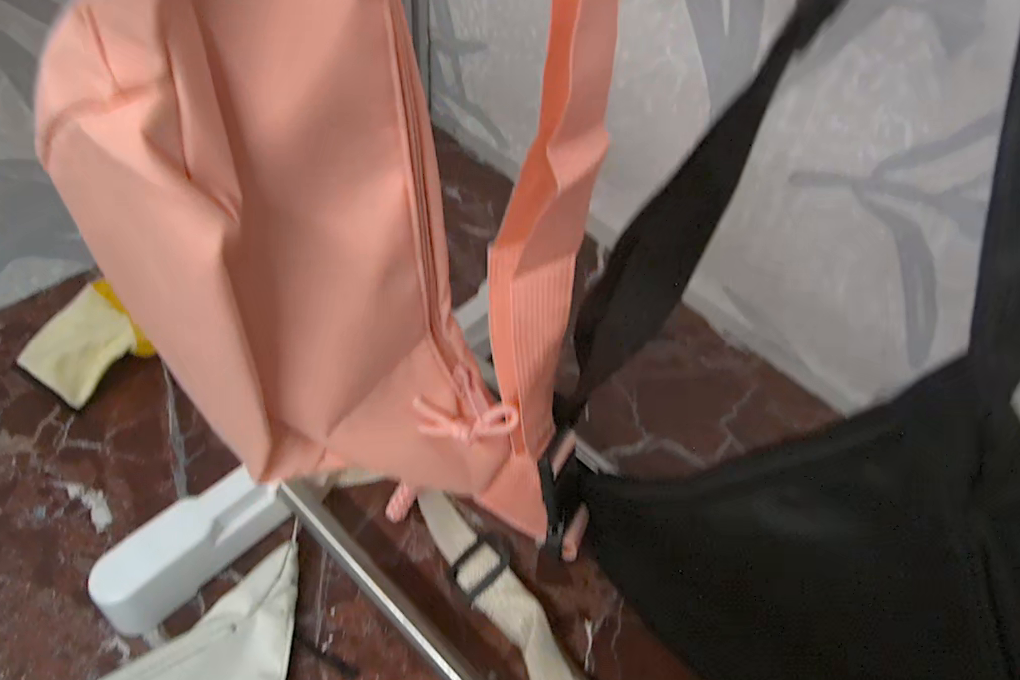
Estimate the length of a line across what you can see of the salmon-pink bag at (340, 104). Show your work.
Physical size ~ 18.6 cm
Endpoints: (43, 56), (605, 147)
Apparent size = sqrt((605 - 43)**2 + (147 - 56)**2) = 569 px
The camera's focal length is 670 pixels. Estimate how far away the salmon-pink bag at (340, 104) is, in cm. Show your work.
Distance = focal length * physical size / apparent size = 670 * 18.6 / 569 = 21.9 cm
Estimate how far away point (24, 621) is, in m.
0.41
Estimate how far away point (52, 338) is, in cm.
50.1
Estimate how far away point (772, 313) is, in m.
0.60
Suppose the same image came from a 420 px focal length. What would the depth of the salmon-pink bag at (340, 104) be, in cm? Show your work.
Distance = focal length * physical size / apparent size = 420 * 18.6 / 569 = 13.7 cm
